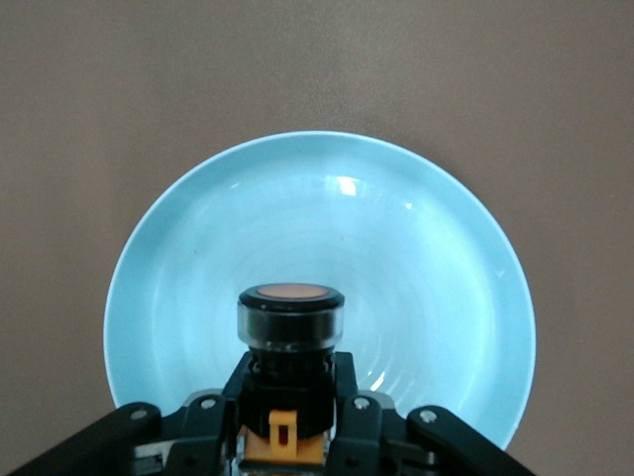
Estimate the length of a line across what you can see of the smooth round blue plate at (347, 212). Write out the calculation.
Actual size ~ 17.4 cm
Edges: (118, 260), (530, 301)
Apparent size = sqrt((530 - 118)**2 + (301 - 260)**2) = 414 px
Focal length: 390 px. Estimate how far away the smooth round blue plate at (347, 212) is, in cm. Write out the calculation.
Depth = focal length * actual size / apparent size = 390 * 17.4 / 414 = 16.4 cm
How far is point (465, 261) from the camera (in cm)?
17.0
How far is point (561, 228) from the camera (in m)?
0.179
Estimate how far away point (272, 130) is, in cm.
17.6
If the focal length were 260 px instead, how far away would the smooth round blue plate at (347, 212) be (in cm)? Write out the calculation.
Depth = focal length * actual size / apparent size = 260 * 17.4 / 414 = 10.9 cm
